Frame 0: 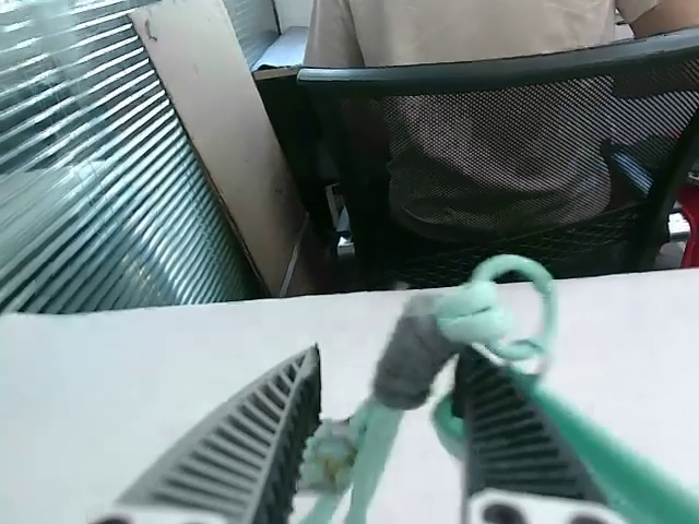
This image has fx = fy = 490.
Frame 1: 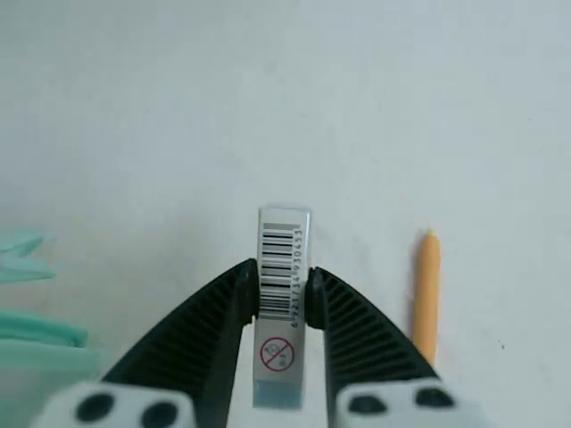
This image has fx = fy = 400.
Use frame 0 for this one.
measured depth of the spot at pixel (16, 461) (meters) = 0.416
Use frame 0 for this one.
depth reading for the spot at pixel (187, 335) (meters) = 0.495
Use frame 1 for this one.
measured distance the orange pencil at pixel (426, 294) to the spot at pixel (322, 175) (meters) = 0.094
